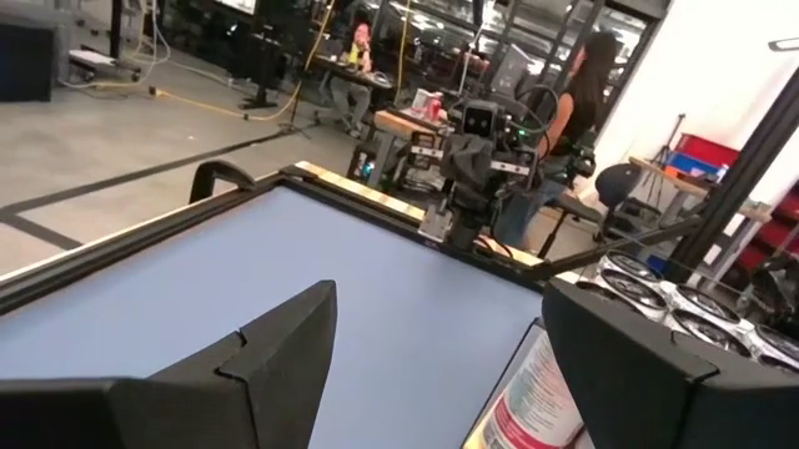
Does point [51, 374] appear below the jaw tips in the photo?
yes
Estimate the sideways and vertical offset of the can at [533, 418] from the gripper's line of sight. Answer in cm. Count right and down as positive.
8.4, 17.5
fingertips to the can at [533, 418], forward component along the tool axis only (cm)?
13.2
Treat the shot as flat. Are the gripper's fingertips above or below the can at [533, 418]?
above
